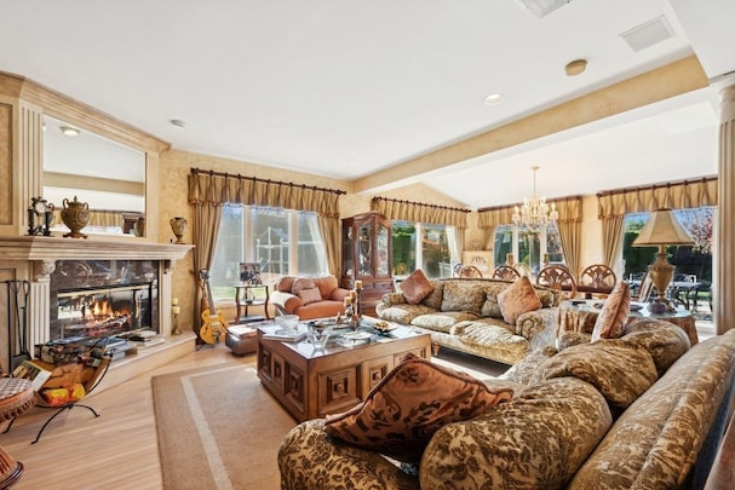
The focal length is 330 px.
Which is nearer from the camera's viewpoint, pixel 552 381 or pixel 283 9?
pixel 552 381

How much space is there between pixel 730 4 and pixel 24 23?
3.86 m

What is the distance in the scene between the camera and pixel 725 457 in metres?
0.57

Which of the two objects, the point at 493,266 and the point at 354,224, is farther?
the point at 493,266

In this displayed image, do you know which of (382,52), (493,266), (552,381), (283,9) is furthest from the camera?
(493,266)

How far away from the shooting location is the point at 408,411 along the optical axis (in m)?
0.86

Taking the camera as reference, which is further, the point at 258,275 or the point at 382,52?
the point at 258,275

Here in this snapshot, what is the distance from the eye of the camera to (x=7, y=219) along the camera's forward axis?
267 centimetres

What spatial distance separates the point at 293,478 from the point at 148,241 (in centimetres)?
385

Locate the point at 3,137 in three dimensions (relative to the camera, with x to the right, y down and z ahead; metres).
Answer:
(-2.97, -0.88, 2.67)

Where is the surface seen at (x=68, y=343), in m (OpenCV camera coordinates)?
(-2.42, 0.79, 2.66)

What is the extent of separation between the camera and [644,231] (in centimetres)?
249

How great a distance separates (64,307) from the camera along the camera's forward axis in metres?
3.06

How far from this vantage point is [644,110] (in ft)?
9.00

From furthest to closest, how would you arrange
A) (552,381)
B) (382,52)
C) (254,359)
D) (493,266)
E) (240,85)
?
1. (493,266)
2. (254,359)
3. (240,85)
4. (382,52)
5. (552,381)

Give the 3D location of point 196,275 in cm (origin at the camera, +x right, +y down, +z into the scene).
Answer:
(-233, 41, 449)

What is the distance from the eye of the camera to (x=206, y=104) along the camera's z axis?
3123 mm

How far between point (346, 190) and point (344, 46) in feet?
12.8

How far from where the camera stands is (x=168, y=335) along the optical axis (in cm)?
400

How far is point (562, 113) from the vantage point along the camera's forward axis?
3.14 m

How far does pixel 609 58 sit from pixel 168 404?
4.28 m

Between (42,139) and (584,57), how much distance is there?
451 centimetres

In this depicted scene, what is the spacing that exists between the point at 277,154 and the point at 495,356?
3.76 meters
